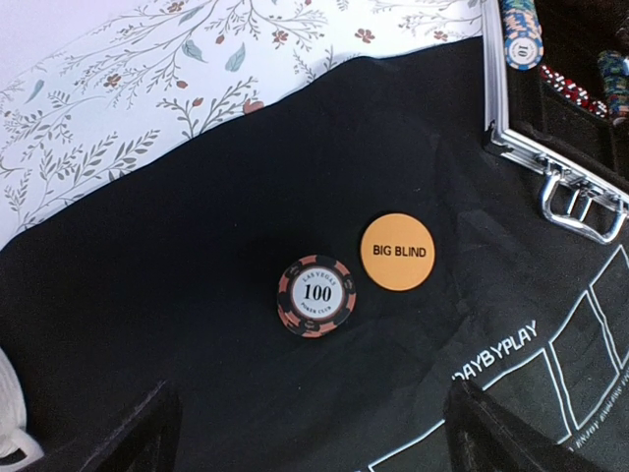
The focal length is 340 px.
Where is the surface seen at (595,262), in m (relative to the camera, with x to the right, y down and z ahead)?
(0.243, 0.026, 0.216)

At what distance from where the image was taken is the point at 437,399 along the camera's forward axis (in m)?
0.19

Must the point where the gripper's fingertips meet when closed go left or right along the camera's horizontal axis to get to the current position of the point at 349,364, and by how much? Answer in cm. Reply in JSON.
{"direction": "right", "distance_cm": 2.2}

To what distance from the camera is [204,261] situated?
7.78 inches

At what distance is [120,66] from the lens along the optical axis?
0.23 m

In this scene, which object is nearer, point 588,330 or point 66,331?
point 66,331

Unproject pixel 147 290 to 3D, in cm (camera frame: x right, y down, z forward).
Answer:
(-10.3, 3.7, 19.1)

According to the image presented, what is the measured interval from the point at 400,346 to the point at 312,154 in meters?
0.14

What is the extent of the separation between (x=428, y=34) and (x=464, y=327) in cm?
24.5

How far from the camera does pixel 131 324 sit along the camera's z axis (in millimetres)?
186

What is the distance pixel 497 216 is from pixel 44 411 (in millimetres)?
361

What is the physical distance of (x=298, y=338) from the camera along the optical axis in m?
0.19

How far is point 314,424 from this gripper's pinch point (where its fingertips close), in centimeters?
11.0

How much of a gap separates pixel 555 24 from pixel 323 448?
444mm

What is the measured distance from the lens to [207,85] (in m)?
0.23

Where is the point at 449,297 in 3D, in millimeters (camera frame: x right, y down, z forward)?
(89, 43, 203)

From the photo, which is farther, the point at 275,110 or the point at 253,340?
the point at 275,110

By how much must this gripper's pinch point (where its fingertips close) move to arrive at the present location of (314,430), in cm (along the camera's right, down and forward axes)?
(0.1, 7.0, 8.8)

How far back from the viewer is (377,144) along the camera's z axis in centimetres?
21.9

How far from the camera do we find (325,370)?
190 mm

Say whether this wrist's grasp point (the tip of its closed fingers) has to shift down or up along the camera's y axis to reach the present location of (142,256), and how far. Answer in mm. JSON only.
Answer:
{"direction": "up", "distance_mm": 36}

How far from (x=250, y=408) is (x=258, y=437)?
20 mm

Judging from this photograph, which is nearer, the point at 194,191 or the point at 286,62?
the point at 194,191

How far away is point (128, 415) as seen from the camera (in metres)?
0.07

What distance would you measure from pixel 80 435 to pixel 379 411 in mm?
208
